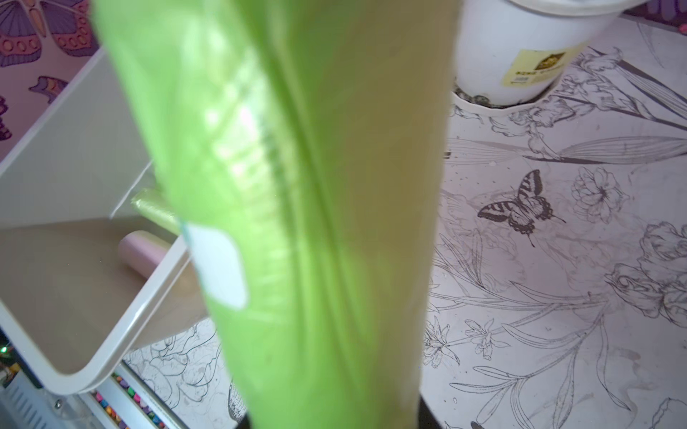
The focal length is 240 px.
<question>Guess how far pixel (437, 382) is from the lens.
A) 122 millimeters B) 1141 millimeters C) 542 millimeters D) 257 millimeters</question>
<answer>D</answer>
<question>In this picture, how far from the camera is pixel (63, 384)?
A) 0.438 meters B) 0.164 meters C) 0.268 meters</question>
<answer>B</answer>
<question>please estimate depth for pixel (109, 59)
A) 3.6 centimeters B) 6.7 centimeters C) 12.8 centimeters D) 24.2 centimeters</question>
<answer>D</answer>
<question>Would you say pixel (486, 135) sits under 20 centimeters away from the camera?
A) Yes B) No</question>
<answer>B</answer>
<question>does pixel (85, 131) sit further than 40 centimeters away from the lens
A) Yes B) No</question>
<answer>B</answer>
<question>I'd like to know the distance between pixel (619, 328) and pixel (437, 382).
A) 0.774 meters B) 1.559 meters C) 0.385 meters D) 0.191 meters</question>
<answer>D</answer>
